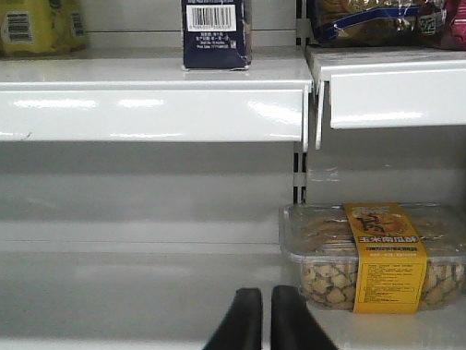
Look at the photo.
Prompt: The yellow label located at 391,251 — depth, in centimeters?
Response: About 49.7 centimeters.

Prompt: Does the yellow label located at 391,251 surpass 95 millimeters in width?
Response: No.

